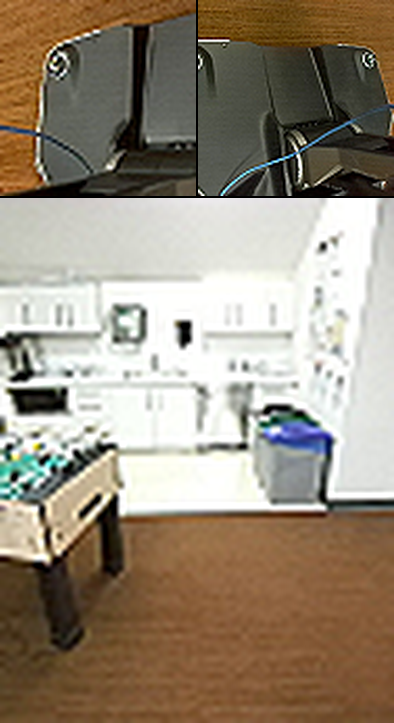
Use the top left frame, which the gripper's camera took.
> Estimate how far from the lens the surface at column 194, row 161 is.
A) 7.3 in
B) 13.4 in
B) 13.4 in
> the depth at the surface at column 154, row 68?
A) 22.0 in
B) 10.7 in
A) 22.0 in
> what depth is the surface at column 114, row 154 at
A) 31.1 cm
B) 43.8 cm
B) 43.8 cm
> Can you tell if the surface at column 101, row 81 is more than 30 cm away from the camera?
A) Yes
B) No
A) Yes
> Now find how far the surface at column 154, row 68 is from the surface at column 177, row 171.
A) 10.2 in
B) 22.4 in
A) 10.2 in
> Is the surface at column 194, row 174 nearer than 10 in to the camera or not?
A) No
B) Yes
A) No
